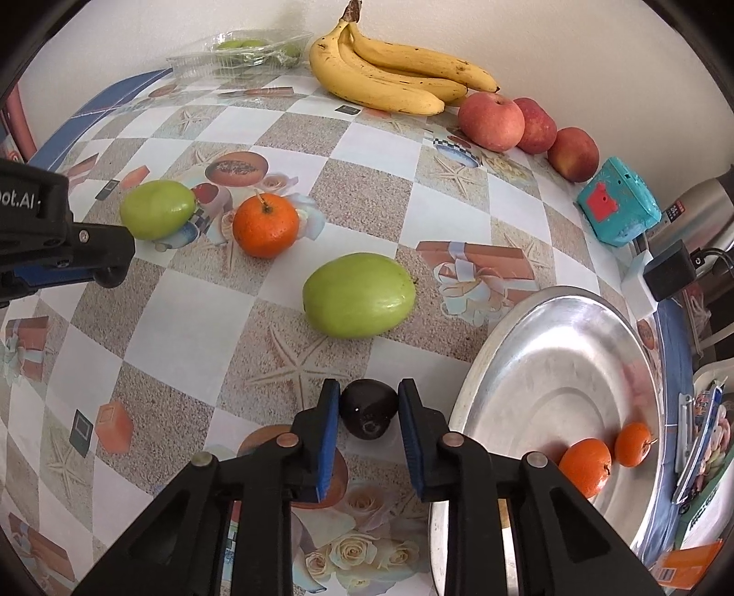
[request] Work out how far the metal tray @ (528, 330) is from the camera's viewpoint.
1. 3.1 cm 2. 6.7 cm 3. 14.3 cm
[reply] 3
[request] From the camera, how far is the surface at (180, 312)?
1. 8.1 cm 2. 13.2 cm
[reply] 2
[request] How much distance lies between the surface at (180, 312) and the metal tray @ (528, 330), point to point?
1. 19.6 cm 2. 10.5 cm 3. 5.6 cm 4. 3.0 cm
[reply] 1
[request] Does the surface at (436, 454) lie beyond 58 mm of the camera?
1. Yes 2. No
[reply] 1
